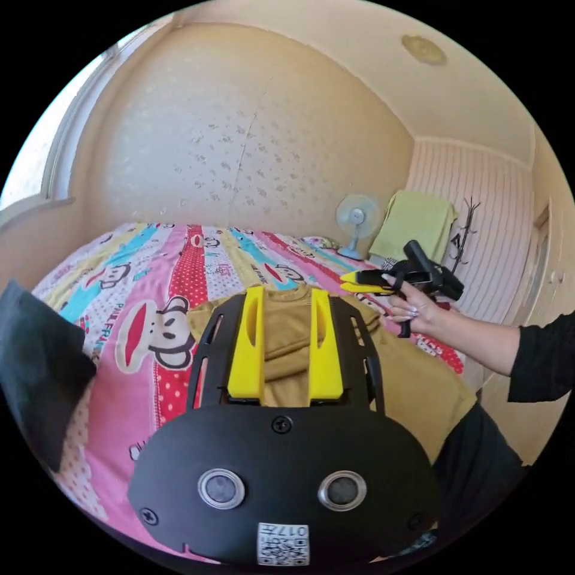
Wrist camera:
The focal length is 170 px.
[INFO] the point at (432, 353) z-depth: 42.5 cm
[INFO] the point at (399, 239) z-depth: 209.1 cm
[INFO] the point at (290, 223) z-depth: 167.2 cm
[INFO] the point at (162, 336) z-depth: 29.3 cm
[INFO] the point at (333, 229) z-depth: 194.5 cm
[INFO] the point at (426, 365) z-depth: 35.6 cm
